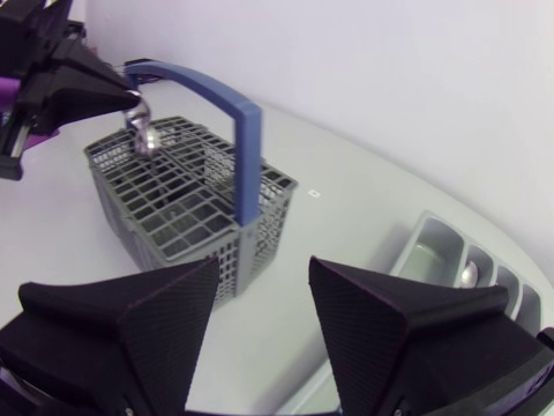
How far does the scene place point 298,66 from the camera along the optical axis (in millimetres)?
638

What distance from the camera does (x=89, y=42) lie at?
1570 mm

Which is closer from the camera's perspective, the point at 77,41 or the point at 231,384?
the point at 77,41

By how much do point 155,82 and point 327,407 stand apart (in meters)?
1.075

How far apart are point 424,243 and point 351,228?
0.124m

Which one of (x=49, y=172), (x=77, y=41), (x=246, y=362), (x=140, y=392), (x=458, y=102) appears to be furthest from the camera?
(x=458, y=102)

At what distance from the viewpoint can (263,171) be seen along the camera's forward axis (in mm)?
256

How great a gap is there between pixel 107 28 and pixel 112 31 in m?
0.120

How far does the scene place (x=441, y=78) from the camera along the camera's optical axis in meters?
0.433

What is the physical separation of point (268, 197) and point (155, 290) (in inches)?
7.11

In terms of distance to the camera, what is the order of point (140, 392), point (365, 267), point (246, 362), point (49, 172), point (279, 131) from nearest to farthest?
point (140, 392) < point (246, 362) < point (365, 267) < point (49, 172) < point (279, 131)

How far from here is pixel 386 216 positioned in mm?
426

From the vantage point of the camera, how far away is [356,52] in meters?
0.527

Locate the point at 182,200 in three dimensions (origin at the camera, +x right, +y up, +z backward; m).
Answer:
(-0.078, 0.006, -0.209)

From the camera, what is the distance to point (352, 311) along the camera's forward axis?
7.9 centimetres

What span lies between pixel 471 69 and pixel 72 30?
654 mm

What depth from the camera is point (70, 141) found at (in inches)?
18.61

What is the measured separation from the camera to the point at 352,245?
0.367m

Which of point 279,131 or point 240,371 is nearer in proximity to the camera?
point 240,371

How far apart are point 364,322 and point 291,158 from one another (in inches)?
18.60

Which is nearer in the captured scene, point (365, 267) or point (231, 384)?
point (231, 384)

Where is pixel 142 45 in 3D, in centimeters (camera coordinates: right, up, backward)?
(-70.4, 84.8, -105.3)

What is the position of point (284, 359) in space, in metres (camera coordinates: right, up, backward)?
(0.009, -0.153, -0.232)
